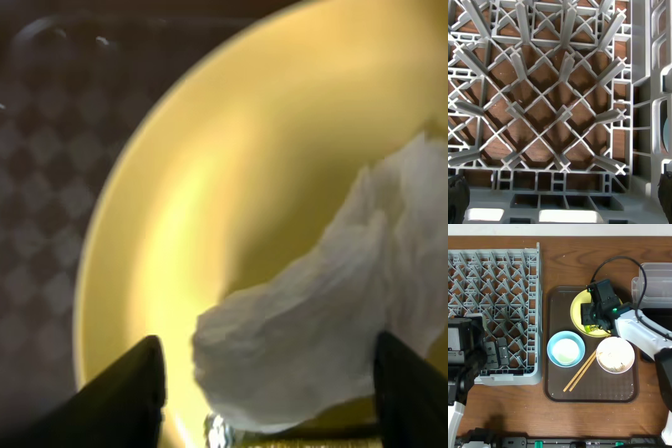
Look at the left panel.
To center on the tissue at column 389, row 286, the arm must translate right.
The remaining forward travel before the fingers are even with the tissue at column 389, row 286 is 22 millimeters.
